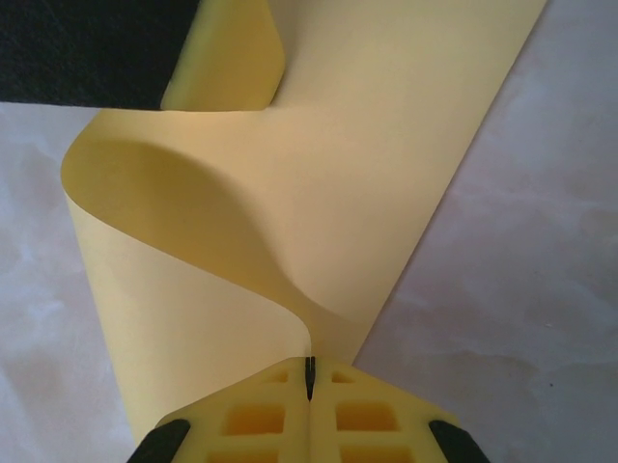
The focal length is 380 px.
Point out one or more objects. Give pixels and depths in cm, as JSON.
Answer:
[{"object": "marbled table", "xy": [526, 251], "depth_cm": 8.9}]

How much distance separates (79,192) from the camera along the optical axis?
0.117 metres

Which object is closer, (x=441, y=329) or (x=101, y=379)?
(x=441, y=329)

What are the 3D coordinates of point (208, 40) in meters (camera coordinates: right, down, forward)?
(-0.018, -0.035, 0.068)

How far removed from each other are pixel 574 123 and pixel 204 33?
3.28 inches

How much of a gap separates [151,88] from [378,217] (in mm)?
59

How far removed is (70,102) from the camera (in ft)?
0.206

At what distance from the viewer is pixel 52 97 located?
0.200 ft

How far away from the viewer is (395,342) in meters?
0.096

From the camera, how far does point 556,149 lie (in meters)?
0.088

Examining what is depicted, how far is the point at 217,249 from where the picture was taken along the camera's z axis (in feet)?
0.351

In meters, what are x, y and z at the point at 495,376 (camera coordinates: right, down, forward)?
(0.045, 0.034, 0.090)

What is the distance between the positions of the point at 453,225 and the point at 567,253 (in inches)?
1.02

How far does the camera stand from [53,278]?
12.5cm

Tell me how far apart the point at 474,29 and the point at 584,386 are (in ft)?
0.291

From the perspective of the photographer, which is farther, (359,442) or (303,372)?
(303,372)

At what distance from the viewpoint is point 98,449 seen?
0.118 m

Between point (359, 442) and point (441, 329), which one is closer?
point (359, 442)
